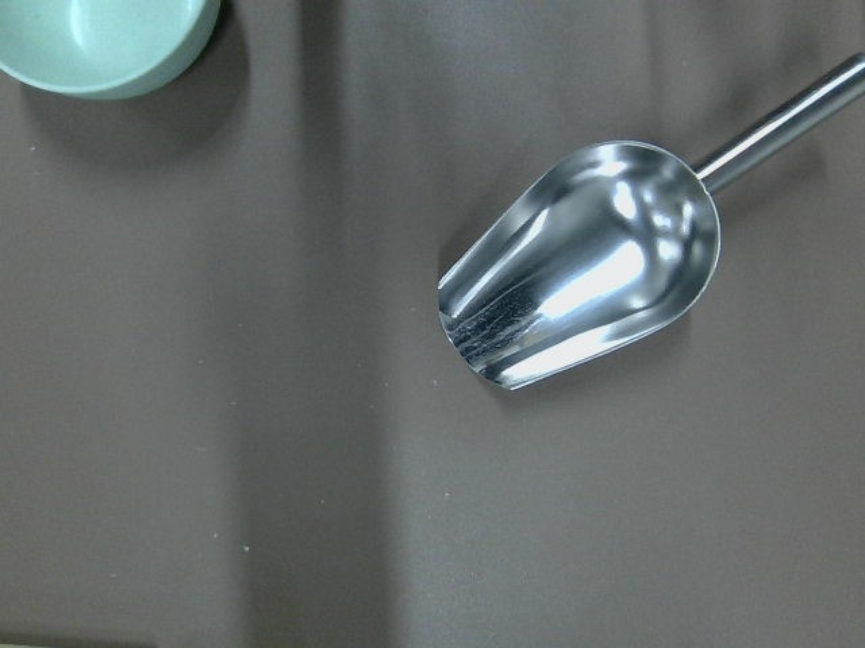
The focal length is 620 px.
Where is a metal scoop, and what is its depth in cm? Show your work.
Location: (580, 263)
Edge pixels: (633, 140), (698, 299)
Apparent size = sqrt((698 - 633)^2 + (299 - 140)^2) = 172 px
Actual size: about 8.4 cm
Depth = focal length * actual size / apparent size = 620 * 8.4 / 172 = 30.3 cm
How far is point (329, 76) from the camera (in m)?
0.35
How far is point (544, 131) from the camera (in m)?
0.34
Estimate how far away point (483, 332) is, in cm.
33.1
